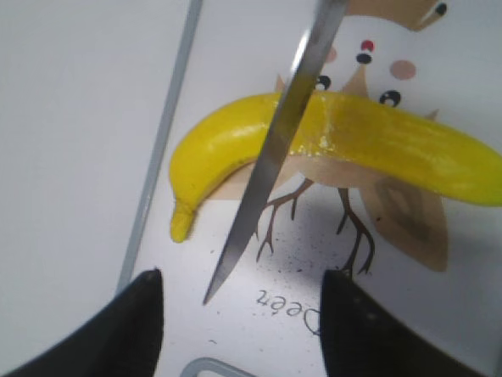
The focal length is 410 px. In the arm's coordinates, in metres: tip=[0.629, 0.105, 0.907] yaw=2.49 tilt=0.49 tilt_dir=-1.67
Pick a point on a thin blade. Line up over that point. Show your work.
Thin blade: at (235, 246)
Spot straight below the gripper: (296, 260)
Gap right in the picture ≈ -0.036 m
Gap up in the picture ≈ 0.006 m
Picture right, in the arm's axes = (cos(yaw), sin(yaw)) = (cos(2.49), sin(2.49)) = (-0.795, 0.606)
Picture up, in the arm's axes = (-sin(yaw), cos(yaw)) = (-0.606, -0.795)
Move = gap right × picture right + gap up × picture up = -0.036 × (-0.795, 0.606) + 0.006 × (-0.606, -0.795) = (0.025, -0.027) m
Goal = tip + move = (0.629, 0.105) + (0.025, -0.027) = (0.654, 0.078) m
Distance to move = √(0.025² + (-0.027)²) = 0.037 m
Lined up to begin with (within 0.02 m)? 0.037 ≥ 0.02, so no
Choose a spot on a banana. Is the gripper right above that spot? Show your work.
Banana: at (348, 127)
Spot straight below the gripper: (296, 260)
Gap right in the picture ≈ 0.029 m
Gap up in the picture ≈ 0.069 m
Picture right, in the arm's axes = (cos(yaw), sin(yaw)) = (cos(2.49), sin(2.49)) = (-0.795, 0.606)
Picture up, in the arm's axes = (-sin(yaw), cos(yaw)) = (-0.606, -0.795)
Move = gap right × picture right + gap up × picture up = 0.029 × (-0.795, 0.606) + 0.069 × (-0.606, -0.795) = (-0.065, -0.037) m
Goal = tip + move = (0.629, 0.105) + (-0.065, -0.037) = (0.564, 0.068) m
Distance to move = √((-0.065)² + (-0.037)²) = 0.075 m
Lined up (within 0.02 m)? 0.075 ≥ 0.02, so no
